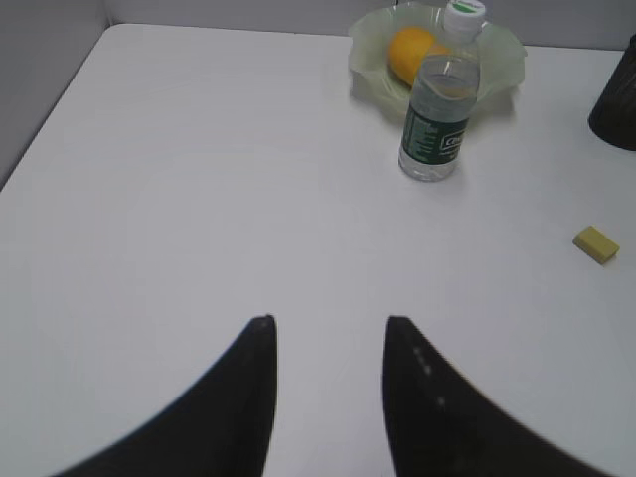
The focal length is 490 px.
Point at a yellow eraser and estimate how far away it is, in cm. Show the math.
Position in the image: (590, 238)
Opposite edges: (588, 254), (604, 234)
Apparent size = sqrt((604 - 588)^2 + (254 - 234)^2) = 26 px
True size: about 2.3 cm
Distance = focal length * true size / apparent size = 490 * 2.3 / 26 = 43.3 cm
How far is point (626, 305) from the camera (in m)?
0.413
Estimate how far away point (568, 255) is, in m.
0.447
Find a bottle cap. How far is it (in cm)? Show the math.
Position in the image: (464, 15)
Opposite edges: (443, 20), (484, 20)
Apparent size = 484 - 443 = 41 px
True size: about 3.1 cm
Distance = focal length * true size / apparent size = 490 * 3.1 / 41 = 37.0 cm
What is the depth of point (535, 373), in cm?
36.9
